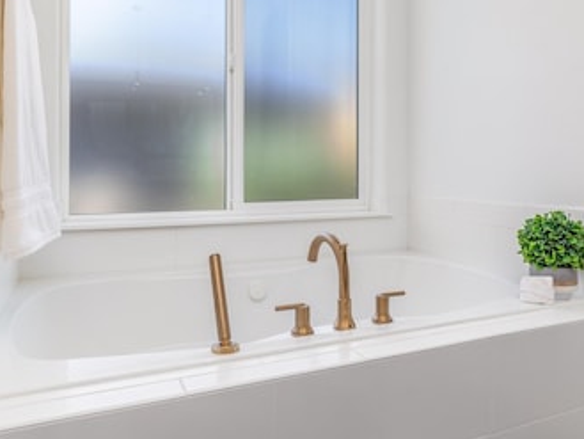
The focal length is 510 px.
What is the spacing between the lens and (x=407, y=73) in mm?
2528

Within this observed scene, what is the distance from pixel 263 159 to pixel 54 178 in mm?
892

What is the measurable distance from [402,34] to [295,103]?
65 cm

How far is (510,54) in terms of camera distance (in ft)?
6.39

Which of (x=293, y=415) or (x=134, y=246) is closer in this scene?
(x=293, y=415)

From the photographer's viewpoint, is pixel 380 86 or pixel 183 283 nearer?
pixel 183 283

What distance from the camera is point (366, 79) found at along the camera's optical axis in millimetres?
2554

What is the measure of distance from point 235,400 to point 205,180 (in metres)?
1.38

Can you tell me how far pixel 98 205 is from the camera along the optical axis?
2.12m

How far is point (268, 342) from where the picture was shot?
129cm

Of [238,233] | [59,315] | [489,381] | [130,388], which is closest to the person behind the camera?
[130,388]

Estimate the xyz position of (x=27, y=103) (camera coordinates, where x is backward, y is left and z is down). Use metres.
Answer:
(-1.21, 0.63, -0.28)

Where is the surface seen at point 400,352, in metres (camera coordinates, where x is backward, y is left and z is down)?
(-1.22, -0.26, 0.31)

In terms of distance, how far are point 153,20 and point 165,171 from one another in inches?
25.6

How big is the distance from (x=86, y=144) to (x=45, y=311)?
68 cm

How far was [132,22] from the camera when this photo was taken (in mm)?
2124

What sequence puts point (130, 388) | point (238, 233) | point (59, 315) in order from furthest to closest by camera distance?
point (238, 233)
point (59, 315)
point (130, 388)

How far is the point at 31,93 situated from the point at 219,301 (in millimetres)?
772

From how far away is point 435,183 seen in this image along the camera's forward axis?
239 centimetres

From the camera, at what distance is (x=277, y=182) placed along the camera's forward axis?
244cm

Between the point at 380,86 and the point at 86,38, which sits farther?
the point at 380,86

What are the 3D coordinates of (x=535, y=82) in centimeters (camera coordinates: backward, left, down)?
(-186, -91, -52)

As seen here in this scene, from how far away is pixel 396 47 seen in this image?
2.49m
